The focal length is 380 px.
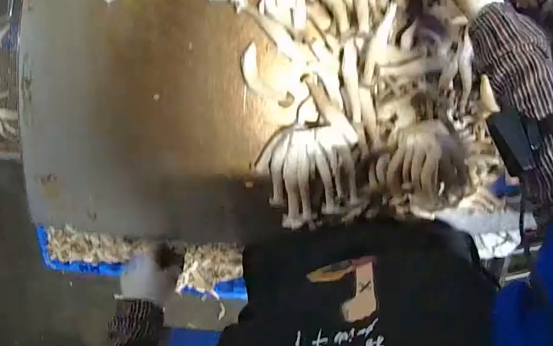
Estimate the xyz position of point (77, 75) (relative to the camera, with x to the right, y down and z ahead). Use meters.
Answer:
(-0.316, -0.141, 0.514)

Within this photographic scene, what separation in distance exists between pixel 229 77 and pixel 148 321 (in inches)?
14.31

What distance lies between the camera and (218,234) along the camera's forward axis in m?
0.597

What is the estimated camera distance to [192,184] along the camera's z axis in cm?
57.2

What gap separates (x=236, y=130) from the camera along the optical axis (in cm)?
54.9

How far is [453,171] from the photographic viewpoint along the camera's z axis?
1.720 feet

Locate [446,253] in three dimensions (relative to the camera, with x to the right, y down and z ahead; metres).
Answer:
(0.228, 0.115, 0.469)

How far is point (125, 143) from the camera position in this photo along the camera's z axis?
0.547 m

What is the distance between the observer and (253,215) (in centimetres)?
57.6

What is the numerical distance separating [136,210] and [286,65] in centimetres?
32.9

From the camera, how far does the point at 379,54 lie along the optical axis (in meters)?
0.499

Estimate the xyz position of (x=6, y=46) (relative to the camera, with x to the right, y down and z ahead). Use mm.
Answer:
(-695, -284, 724)

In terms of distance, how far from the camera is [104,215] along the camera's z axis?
0.577 m

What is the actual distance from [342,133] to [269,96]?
0.118 m

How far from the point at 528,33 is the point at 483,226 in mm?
764

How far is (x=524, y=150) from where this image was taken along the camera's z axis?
320 millimetres
